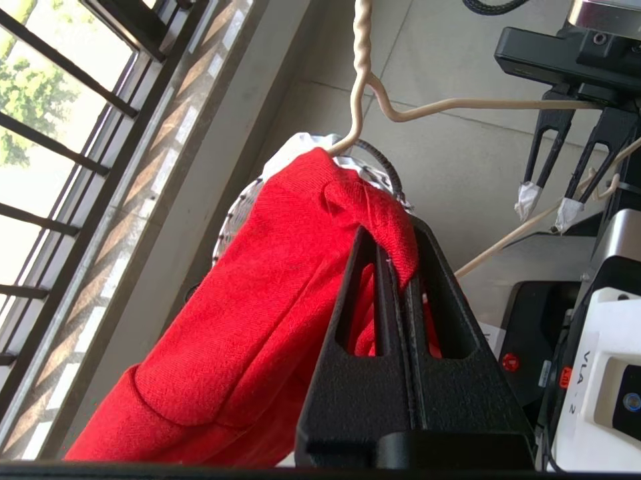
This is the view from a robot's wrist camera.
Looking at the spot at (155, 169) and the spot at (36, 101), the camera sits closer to the spot at (36, 101).
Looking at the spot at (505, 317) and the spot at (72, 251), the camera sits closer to the spot at (505, 317).
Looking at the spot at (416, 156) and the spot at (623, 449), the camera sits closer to the spot at (623, 449).
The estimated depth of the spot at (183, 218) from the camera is 40.1 inches.
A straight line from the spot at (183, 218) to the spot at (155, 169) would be 5.3 inches long.
